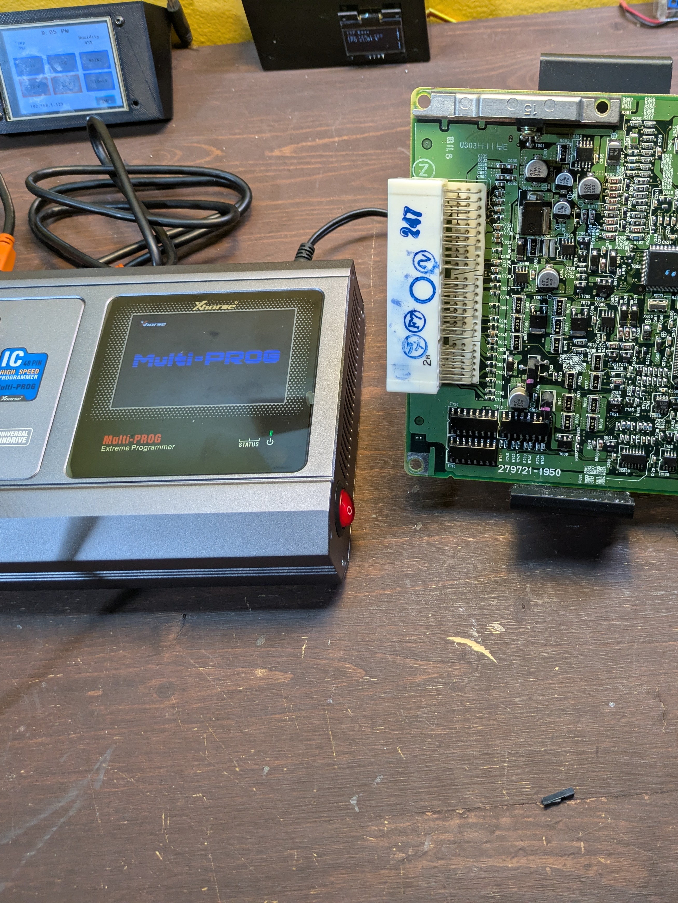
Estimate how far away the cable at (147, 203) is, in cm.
46.7
